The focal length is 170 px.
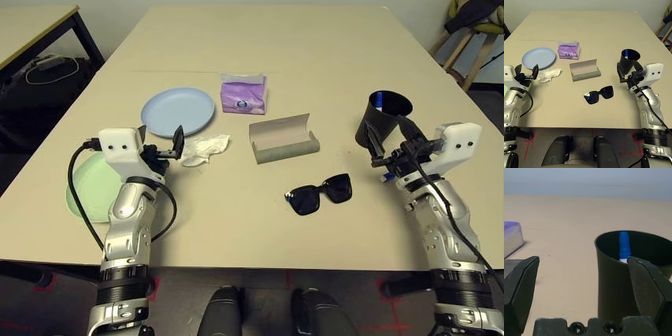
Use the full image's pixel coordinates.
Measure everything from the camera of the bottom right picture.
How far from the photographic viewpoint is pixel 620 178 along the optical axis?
4.247ft

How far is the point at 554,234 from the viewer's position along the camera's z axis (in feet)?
1.616

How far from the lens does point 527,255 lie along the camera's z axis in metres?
0.370

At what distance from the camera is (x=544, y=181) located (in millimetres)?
1383

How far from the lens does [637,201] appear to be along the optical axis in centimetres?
102.0

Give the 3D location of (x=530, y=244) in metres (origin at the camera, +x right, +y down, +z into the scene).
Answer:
(-0.152, -0.019, 0.422)

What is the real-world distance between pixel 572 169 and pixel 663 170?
0.662m

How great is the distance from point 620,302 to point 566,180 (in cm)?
136.3

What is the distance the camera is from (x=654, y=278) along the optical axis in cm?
9.5

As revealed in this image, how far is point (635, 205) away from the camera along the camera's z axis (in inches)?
35.51

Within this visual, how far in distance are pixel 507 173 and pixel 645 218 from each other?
132.6cm

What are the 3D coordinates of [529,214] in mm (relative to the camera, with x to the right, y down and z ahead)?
(-252, -162, 685)

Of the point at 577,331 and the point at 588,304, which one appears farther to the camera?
the point at 588,304

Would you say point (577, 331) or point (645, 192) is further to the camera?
point (645, 192)

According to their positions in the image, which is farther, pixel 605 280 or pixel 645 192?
pixel 645 192

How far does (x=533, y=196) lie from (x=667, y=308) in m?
1.174

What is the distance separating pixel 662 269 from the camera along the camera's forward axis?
146 mm
